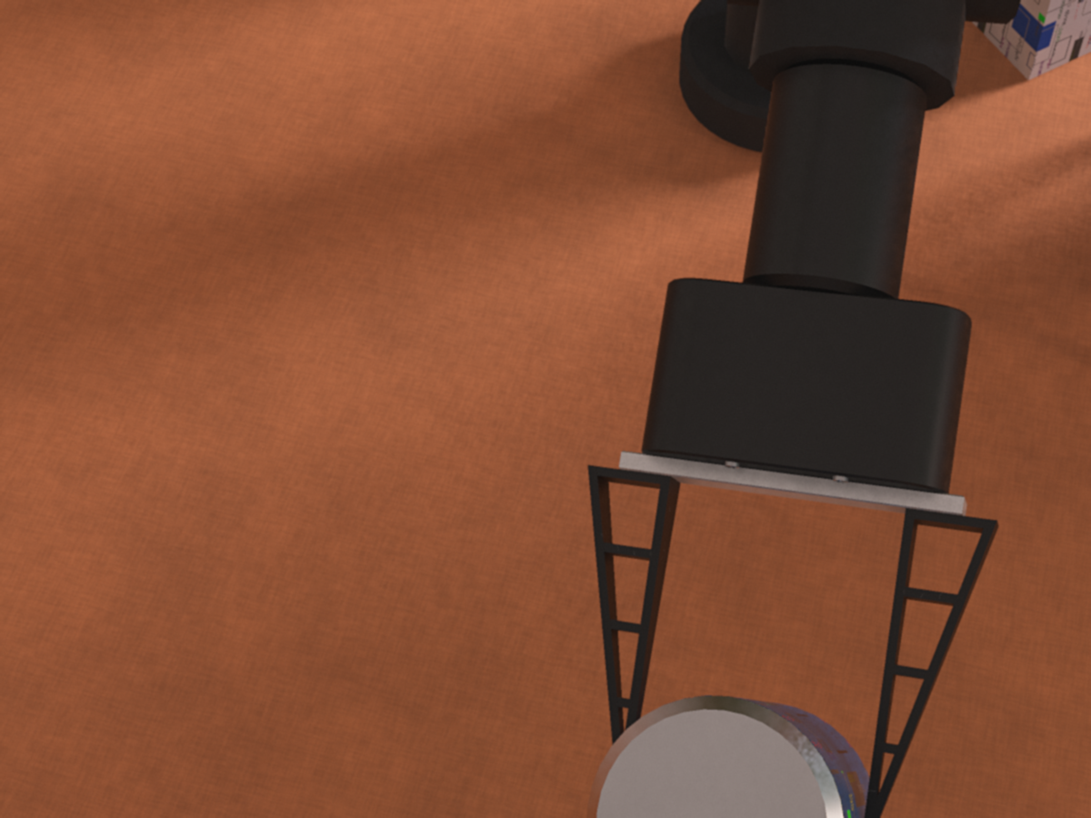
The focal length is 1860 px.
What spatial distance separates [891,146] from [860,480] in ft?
0.345

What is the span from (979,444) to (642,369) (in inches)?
6.80

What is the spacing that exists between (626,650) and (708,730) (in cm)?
33.9

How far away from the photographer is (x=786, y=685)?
856 mm

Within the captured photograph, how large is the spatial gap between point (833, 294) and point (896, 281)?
0.079ft

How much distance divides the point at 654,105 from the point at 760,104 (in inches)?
2.88

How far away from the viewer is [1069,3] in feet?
3.346

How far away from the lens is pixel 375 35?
42.96 inches

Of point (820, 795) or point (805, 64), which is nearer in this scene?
point (820, 795)

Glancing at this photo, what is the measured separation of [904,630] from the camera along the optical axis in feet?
2.855

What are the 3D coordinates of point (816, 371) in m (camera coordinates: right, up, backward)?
(0.084, 0.012, -0.575)

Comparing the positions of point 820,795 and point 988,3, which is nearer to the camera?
point 820,795

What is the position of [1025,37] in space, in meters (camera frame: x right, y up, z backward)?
(0.269, 0.208, -1.044)

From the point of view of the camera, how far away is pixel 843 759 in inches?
22.44

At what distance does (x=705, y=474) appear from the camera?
1.932ft

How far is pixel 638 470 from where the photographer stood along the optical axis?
595 millimetres

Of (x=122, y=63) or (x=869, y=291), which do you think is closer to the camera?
(x=869, y=291)

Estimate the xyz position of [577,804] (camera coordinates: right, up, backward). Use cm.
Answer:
(1.4, -17.5, -82.6)

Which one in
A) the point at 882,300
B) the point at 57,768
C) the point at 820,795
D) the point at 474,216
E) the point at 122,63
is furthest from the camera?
the point at 122,63

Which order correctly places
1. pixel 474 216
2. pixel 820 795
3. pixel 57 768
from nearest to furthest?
pixel 820 795, pixel 57 768, pixel 474 216

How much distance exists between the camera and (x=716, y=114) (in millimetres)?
1024

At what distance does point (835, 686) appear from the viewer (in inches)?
33.66

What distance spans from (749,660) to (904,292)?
23.2 centimetres
